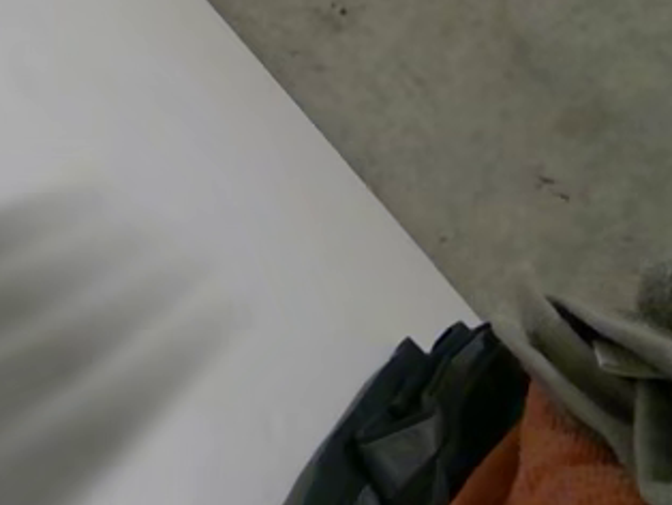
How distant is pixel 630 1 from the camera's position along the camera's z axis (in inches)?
24.11

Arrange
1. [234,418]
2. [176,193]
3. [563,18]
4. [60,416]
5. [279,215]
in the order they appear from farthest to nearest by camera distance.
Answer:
[563,18]
[279,215]
[176,193]
[234,418]
[60,416]

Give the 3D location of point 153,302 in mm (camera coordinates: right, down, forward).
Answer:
(-71, 19, 325)

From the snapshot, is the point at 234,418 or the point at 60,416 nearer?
the point at 60,416

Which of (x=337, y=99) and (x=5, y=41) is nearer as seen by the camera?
(x=5, y=41)

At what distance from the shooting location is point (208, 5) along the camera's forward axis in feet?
2.203

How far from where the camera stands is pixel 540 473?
0.840ft

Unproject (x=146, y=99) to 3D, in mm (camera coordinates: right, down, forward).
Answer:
(-102, -82, 443)

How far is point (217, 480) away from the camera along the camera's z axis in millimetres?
291

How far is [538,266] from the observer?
26.62 inches

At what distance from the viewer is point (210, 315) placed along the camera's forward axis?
355 mm

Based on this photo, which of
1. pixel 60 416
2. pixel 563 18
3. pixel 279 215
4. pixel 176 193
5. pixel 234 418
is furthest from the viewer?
pixel 563 18

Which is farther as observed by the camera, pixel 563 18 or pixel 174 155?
pixel 563 18

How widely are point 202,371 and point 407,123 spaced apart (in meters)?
0.390

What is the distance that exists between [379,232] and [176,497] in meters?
0.383

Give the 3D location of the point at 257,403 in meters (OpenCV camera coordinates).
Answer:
(-0.032, 0.059, 0.342)

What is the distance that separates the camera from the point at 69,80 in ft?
1.263

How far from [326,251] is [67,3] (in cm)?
20.9

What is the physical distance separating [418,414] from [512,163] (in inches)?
14.17

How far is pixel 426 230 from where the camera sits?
687 millimetres

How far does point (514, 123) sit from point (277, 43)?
0.196 metres

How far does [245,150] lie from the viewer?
51.5cm

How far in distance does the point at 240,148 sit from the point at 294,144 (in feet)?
0.317
